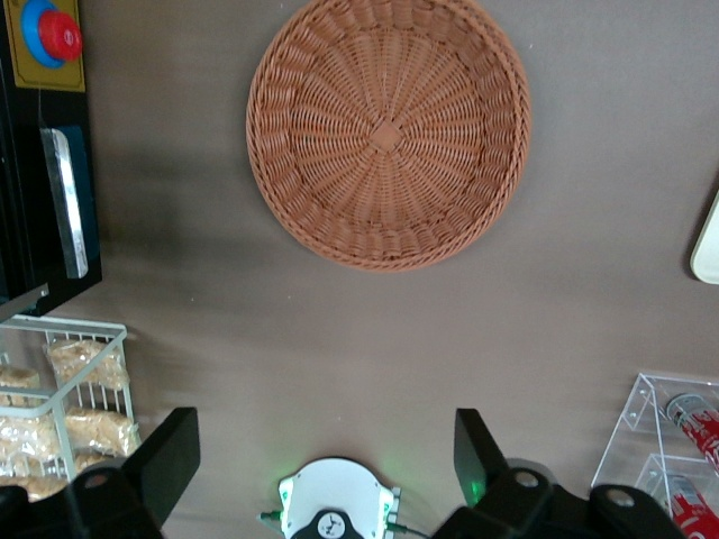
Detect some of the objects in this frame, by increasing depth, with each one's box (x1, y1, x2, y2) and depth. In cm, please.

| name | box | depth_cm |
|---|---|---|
| red emergency stop button | [38, 9, 82, 62] | 41.4 |
| round wicker basket | [246, 0, 530, 272] | 49.1 |
| packaged bread | [0, 413, 61, 462] | 52.5 |
| packaged bread | [0, 365, 40, 408] | 56.9 |
| packaged bread | [0, 476, 67, 502] | 60.0 |
| packaged bread | [46, 339, 129, 391] | 60.2 |
| packaged bread | [65, 408, 139, 456] | 63.3 |
| white wire basket | [0, 316, 135, 481] | 63.7 |
| packaged bread | [75, 451, 111, 474] | 63.9 |

